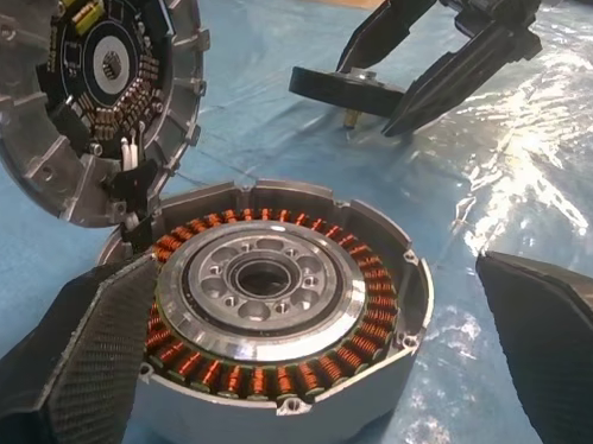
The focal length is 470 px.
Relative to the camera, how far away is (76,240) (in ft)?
0.611

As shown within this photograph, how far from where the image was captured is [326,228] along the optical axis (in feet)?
0.508

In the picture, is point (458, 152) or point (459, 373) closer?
point (459, 373)

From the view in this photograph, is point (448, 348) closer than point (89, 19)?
No

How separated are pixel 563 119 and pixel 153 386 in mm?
322

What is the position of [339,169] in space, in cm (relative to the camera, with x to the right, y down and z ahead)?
(2.3, -2.7, 24.5)

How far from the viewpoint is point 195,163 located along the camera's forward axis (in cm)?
23.9

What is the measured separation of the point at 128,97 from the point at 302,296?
77 millimetres

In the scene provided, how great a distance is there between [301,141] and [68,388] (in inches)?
8.69

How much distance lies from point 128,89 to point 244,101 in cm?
18.4

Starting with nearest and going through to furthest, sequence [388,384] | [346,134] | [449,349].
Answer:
[388,384], [449,349], [346,134]

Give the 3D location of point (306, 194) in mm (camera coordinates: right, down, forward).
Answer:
(4, -9, 159)

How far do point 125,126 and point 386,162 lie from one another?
0.154 m

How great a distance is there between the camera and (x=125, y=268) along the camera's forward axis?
3.44 inches

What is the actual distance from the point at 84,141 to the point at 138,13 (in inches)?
1.69

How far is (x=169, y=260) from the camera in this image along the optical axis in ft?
0.444

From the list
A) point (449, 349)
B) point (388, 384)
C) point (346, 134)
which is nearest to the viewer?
point (388, 384)

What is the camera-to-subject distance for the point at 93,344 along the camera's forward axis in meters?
0.069

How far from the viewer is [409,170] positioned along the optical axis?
0.814ft

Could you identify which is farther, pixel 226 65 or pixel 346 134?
pixel 226 65

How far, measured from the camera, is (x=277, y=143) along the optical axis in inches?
10.44

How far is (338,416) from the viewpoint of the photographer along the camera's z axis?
0.103m

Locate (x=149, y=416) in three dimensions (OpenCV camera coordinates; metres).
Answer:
(-0.034, 0.046, 0.106)
